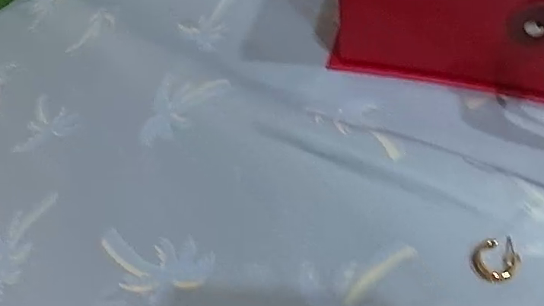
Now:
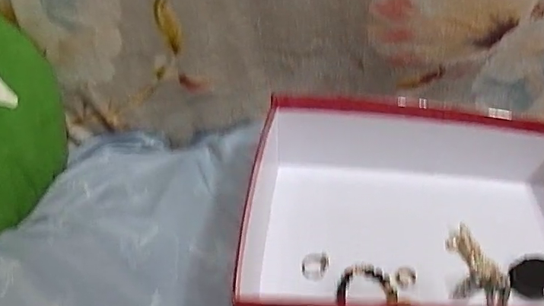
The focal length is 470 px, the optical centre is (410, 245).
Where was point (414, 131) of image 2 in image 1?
out of view
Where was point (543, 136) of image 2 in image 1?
out of view
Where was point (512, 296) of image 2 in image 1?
out of view
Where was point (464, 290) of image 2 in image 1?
out of view
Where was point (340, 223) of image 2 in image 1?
out of view
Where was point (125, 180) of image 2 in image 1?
out of view
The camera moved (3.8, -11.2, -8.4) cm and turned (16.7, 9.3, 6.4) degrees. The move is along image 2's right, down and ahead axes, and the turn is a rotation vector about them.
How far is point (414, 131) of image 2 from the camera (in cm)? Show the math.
In image 1: out of view, so can't triangulate
Estimated depth: about 47.6 cm
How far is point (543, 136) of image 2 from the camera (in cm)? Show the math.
In image 1: out of view, so can't triangulate
Estimated depth: about 49.4 cm
